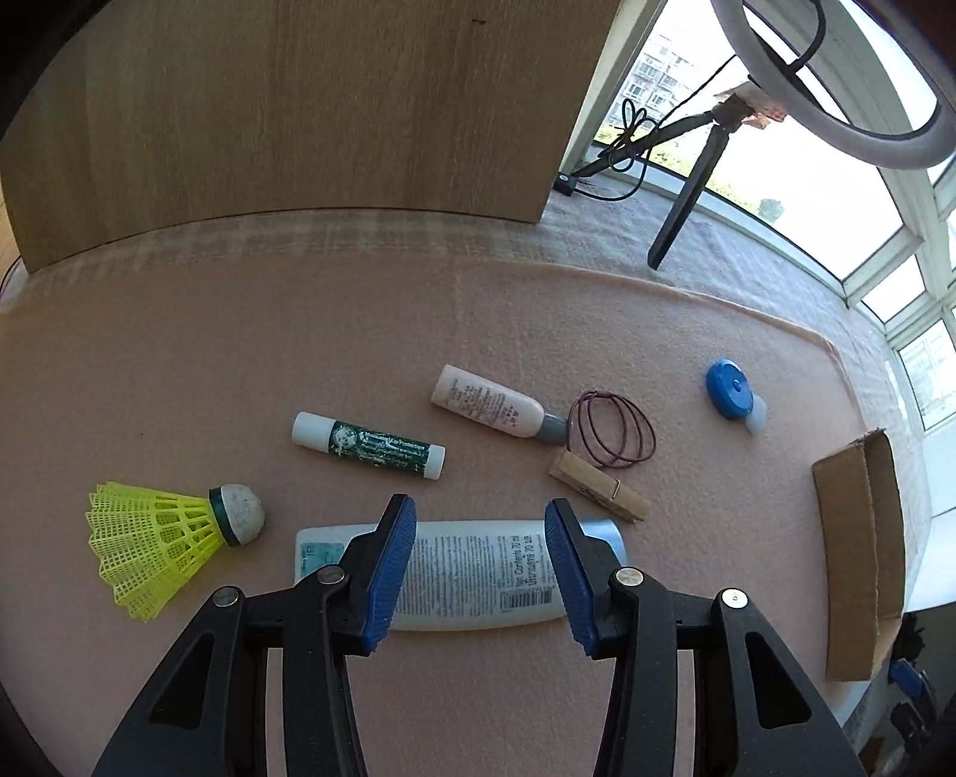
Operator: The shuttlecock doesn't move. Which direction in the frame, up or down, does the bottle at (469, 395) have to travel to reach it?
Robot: Down
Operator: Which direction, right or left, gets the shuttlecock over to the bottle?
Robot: Right
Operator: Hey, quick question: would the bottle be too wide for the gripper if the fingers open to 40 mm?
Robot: No
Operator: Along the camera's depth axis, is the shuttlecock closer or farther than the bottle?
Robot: Closer
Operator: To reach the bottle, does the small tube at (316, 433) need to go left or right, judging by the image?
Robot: Right
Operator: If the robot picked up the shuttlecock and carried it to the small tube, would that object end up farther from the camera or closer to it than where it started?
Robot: Farther
